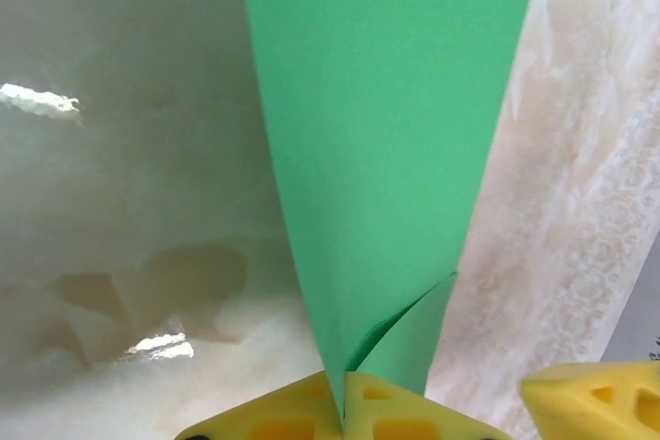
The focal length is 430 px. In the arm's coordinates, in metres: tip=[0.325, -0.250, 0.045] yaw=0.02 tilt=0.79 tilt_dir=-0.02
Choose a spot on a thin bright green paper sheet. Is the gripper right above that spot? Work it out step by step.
Thin bright green paper sheet: at (384, 64)
Spot straight below the gripper: (260, 325)
Gap right in the image ≈ 0.037 m
Gap up in the image ≈ 0.062 m
Image right, in the arm's axes = (cos(yaw), sin(yaw)) = (cos(0.02), sin(0.02)) = (1.000, 0.020)
Image up, in the arm's axes = (-sin(yaw), cos(yaw)) = (-0.020, 1.000)
Move = gap right × image right + gap up × image up = 0.037 × (1.000, 0.020) + 0.062 × (-0.020, 1.000) = (0.036, 0.063) m
Target = tip + move = (0.325, -0.250) + (0.036, 0.063) = (0.361, -0.187) m
Length of the move = √(0.036² + 0.063²) = 0.073 m
Lined up (within 0.02 m)? 0.073 ≥ 0.02, so no
